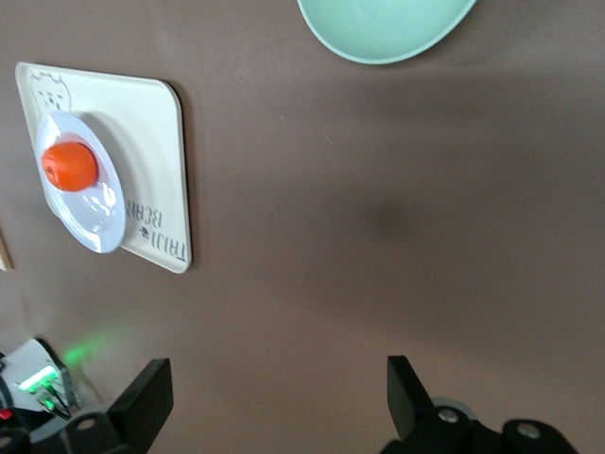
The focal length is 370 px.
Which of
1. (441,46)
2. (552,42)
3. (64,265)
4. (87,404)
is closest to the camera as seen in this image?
(552,42)

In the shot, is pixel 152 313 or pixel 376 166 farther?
pixel 152 313

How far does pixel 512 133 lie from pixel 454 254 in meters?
0.11

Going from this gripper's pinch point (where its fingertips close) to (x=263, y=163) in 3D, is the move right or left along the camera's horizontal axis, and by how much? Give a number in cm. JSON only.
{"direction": "left", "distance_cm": 3.5}

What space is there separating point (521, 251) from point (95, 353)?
2.943ft

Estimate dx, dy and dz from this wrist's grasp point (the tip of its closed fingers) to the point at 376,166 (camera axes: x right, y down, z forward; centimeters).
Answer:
(7.6, -11.6, 17.0)

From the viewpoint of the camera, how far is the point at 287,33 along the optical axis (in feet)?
1.11

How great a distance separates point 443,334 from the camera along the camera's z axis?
1.157ft

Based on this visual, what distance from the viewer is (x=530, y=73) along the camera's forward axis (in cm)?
25.2

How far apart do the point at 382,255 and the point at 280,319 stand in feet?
0.58

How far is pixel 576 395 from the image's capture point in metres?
0.31

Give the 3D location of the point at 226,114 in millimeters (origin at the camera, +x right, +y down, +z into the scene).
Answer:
(-87, -127, 407)

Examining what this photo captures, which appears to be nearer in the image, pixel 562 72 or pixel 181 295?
pixel 562 72

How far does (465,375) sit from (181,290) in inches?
16.22

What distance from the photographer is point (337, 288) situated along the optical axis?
1.325 ft

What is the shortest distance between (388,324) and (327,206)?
0.14 meters

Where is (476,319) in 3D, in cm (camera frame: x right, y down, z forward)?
(15.6, 8.2, 33.0)

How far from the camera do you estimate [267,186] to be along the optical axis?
41.0cm

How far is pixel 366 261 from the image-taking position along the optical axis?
373 mm

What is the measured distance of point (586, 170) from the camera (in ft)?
0.83

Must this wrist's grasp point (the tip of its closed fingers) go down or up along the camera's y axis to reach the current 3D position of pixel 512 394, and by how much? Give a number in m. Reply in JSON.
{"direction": "down", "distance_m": 0.094}

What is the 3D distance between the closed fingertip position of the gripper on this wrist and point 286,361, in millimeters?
348

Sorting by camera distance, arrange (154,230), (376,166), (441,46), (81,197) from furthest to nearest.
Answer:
(81,197) → (154,230) → (376,166) → (441,46)

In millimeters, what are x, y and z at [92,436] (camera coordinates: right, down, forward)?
(-57, 56, 97)

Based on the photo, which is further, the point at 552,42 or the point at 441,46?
the point at 441,46

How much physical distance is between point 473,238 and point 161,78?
395mm

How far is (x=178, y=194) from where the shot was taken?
19.40 inches
